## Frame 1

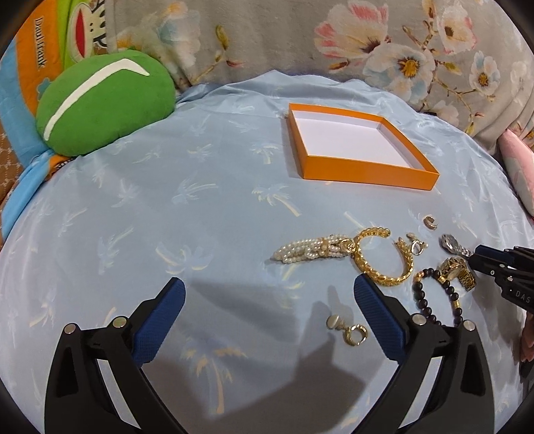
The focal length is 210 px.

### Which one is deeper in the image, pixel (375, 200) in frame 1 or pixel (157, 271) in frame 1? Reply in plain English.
That's pixel (375, 200) in frame 1.

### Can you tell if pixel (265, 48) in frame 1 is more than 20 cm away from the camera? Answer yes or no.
Yes.

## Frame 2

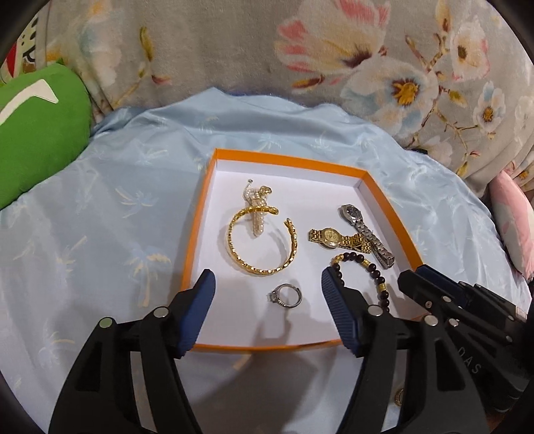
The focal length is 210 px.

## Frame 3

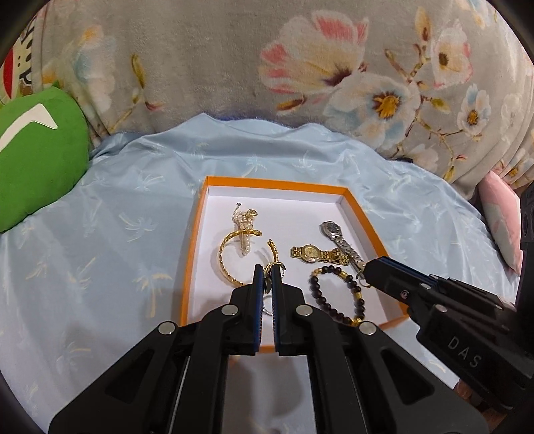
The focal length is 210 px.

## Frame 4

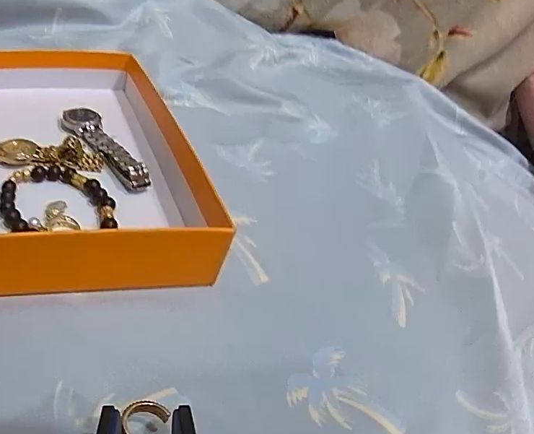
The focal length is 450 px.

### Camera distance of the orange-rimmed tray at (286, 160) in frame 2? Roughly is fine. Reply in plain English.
It's roughly 24 cm from the lens.

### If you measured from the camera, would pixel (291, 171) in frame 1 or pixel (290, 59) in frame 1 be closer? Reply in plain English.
Pretty sure it's pixel (291, 171) in frame 1.

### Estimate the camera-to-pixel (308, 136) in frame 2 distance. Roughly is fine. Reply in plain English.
Roughly 30 cm from the viewpoint.

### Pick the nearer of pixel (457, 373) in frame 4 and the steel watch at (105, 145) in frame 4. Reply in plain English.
Pixel (457, 373) in frame 4, it seems.

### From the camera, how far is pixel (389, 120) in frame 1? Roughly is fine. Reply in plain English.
Approximately 37 cm.

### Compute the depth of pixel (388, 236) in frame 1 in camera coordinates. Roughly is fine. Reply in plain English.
18 cm from the camera.

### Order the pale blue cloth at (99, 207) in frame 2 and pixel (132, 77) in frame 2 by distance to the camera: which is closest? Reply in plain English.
The pale blue cloth at (99, 207) in frame 2 is closer to the camera.

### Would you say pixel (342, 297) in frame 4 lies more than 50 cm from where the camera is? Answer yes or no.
No.

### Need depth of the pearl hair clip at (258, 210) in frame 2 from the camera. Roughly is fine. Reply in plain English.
18 cm or so.

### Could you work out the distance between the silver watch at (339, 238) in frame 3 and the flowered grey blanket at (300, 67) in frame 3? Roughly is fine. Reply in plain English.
About 28 cm apart.

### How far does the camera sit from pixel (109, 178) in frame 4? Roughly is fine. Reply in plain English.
23 cm.

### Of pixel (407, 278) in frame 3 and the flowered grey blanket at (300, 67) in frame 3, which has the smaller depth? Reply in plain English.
Pixel (407, 278) in frame 3, by the look of it.

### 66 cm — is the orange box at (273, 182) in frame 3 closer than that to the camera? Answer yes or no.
Yes.

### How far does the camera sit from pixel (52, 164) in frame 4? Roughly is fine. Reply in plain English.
It's roughly 22 cm from the lens.

